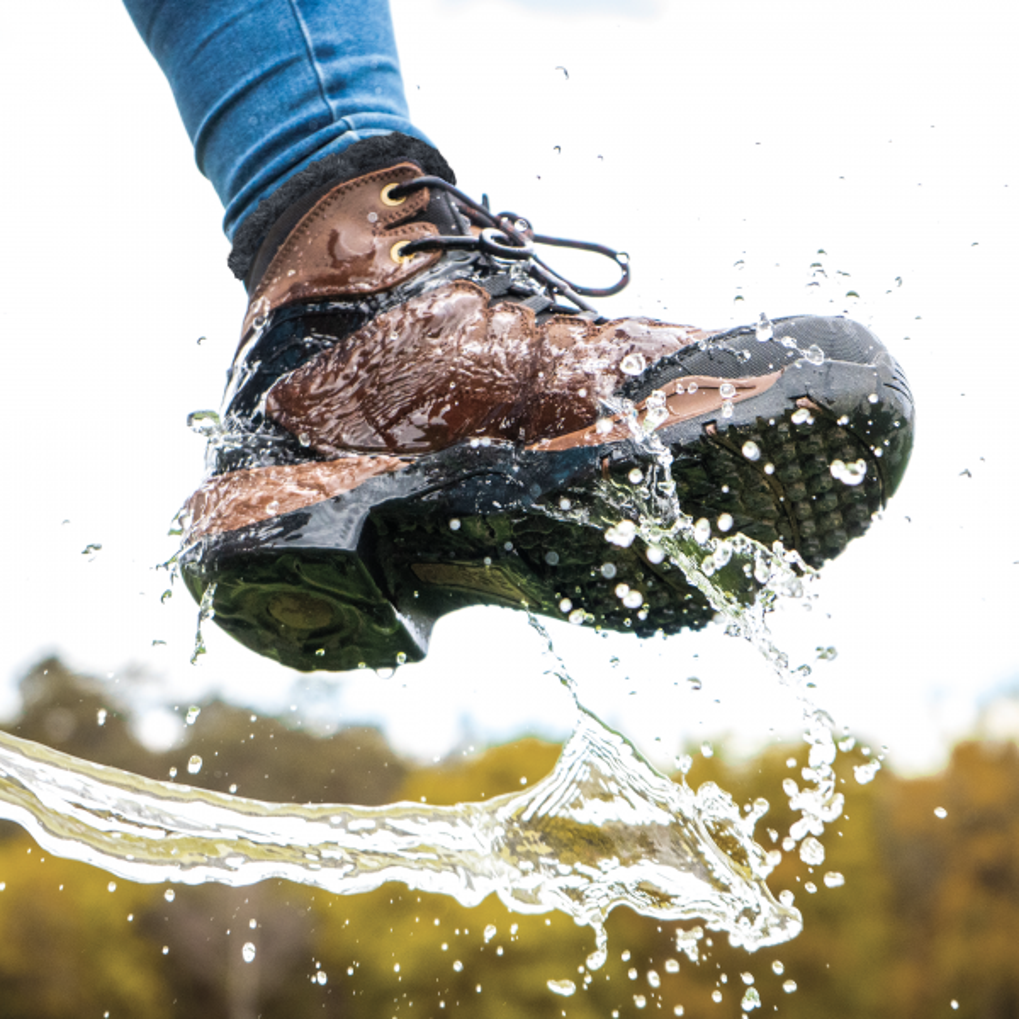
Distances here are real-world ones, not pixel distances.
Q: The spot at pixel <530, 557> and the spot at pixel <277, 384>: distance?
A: 12.5 centimetres
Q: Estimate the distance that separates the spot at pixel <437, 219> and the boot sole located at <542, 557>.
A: 15.3 centimetres
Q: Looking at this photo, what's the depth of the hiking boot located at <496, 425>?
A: 60.7 centimetres
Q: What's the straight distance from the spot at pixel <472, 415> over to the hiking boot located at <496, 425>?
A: 1.0 centimetres
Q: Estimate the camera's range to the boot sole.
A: 60.8 centimetres
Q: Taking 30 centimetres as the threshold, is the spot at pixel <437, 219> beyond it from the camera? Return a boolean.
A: true
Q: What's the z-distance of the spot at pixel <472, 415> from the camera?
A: 60.7 centimetres
